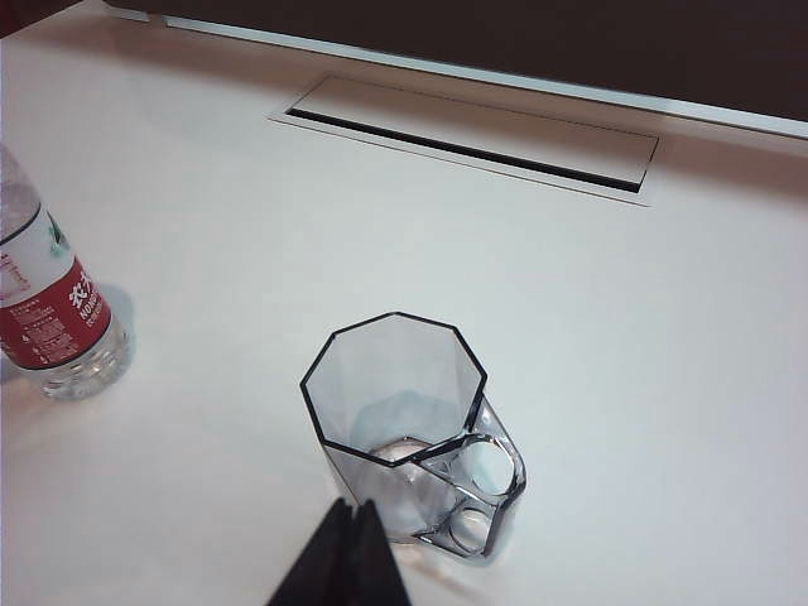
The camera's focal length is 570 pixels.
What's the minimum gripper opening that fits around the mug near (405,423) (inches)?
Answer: 3.1 inches.
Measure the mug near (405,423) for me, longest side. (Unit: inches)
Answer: 5.4 inches.
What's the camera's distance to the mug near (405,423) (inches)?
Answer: 13.0 inches.
